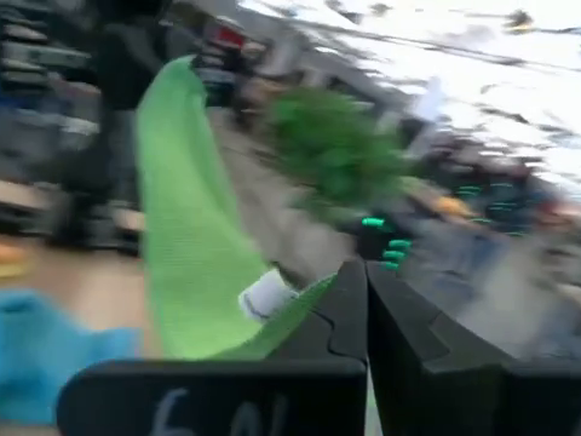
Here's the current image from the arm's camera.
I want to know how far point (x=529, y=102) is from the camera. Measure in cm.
About 379.6 cm

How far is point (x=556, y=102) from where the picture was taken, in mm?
About 3659 mm

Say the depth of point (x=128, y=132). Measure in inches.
About 26.4 in

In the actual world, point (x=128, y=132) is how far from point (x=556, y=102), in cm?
About 425.8 cm

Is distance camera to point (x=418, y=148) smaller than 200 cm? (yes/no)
No

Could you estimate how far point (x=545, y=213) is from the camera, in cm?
About 357.7 cm

